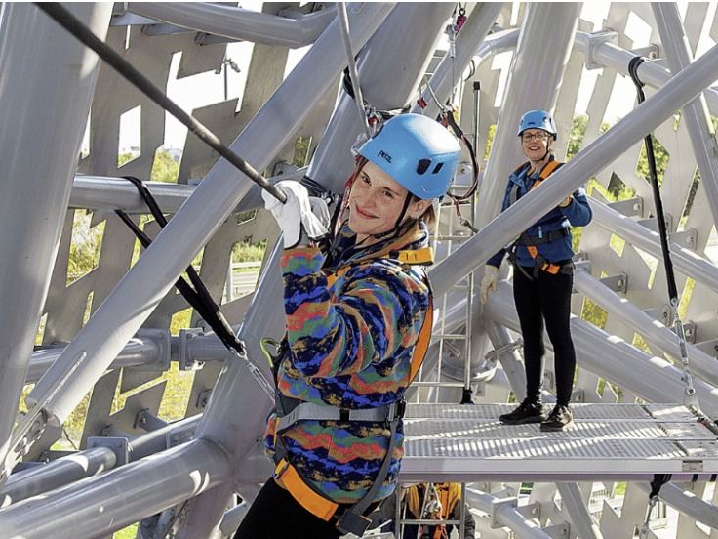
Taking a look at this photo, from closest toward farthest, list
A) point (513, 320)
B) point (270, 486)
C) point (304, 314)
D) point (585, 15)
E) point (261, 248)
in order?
point (304, 314)
point (270, 486)
point (513, 320)
point (261, 248)
point (585, 15)

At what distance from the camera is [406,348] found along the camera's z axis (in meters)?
3.33

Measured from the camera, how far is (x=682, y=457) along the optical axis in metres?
5.70

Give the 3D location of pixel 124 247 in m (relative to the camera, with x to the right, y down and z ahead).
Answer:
(-1.78, -0.17, 9.13)

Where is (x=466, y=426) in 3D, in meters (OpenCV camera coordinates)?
(0.57, 0.82, 6.32)

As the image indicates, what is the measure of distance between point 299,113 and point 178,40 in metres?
4.09

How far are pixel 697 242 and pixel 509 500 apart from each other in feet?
12.9

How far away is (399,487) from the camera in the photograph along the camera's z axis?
663 centimetres

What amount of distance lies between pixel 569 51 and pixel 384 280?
5.97 metres

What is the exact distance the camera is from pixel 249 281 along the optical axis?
42.7 ft

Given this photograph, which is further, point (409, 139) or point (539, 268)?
point (539, 268)

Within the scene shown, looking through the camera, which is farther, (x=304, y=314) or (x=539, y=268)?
(x=539, y=268)

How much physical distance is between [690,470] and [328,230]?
3.00 m

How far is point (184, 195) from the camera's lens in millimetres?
7960

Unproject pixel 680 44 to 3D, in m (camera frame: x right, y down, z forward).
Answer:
(1.90, -1.33, 7.14)

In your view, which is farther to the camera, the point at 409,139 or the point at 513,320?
the point at 513,320

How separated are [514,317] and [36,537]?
17.0 ft

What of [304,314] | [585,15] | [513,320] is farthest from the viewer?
[585,15]

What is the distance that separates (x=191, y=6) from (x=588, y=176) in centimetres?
238

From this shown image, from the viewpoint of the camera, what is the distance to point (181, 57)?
9.19 m

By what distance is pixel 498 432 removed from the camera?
20.2 feet

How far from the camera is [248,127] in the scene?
205 inches

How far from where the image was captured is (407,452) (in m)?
5.76
